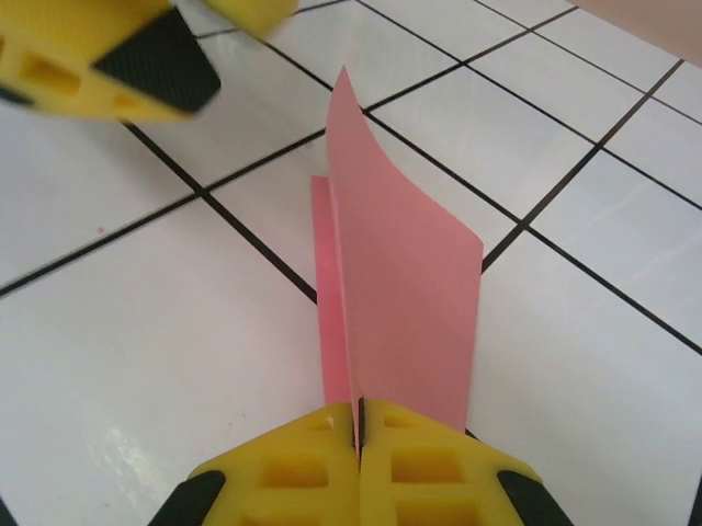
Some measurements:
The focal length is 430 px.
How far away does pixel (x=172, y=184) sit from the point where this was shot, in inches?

Measured from the camera, pixel (x=172, y=184) is 6.8 in away.

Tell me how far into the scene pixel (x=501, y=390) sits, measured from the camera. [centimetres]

Measured from the camera, pixel (x=501, y=390) is 14.6 cm away.

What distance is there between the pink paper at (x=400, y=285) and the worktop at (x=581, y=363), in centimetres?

The pink paper at (x=400, y=285) and the worktop at (x=581, y=363) are 7.3 cm apart.

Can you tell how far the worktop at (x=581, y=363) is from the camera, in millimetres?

The camera is separated from the worktop at (x=581, y=363) by 159 mm.

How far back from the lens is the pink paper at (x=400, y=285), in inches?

The distance between the lens and the pink paper at (x=400, y=285) is 6.3 in.

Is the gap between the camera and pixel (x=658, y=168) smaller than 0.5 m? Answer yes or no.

yes

